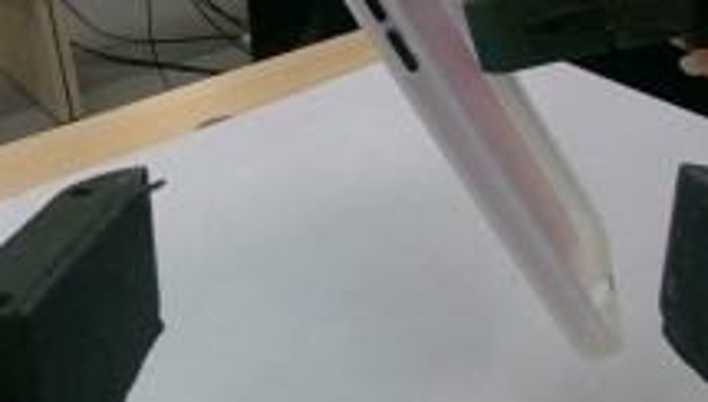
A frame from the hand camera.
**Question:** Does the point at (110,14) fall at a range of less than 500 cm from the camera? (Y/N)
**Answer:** Y

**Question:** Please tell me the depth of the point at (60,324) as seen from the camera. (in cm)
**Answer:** 7.3

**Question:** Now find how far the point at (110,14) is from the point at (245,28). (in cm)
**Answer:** 44.8

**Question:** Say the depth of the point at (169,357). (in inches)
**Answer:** 12.5

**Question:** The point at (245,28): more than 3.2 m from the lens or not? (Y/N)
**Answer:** N

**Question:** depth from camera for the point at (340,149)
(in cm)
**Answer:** 46.1

